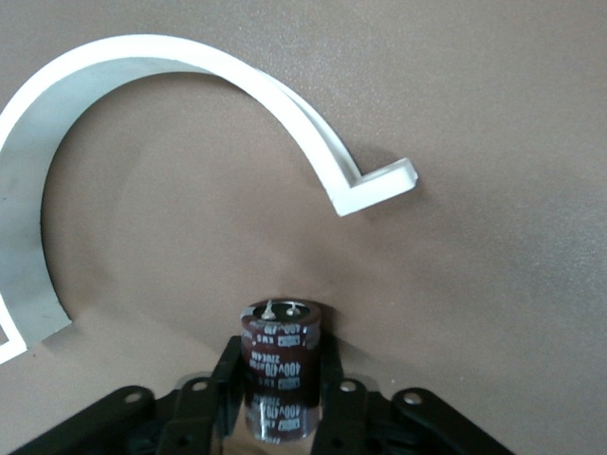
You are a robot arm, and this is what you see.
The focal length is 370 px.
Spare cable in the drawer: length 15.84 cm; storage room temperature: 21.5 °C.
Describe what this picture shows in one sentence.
Black gripper jaws hold a dark brown cylindrical capacitor with white printing above a plain greyish-brown surface, with a curved white clip-like piece lying nearby.
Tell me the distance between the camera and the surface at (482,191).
Maybe 0.131 meters.
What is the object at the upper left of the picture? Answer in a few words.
A curved white clip-like piece
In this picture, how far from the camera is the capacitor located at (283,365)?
It's 0.129 meters away.
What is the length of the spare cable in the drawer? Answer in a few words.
15.84 cm
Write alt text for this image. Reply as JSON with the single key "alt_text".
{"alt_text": "A dark capacitor between two black gripper fingers, with a white C-shaped part on a plain surface"}
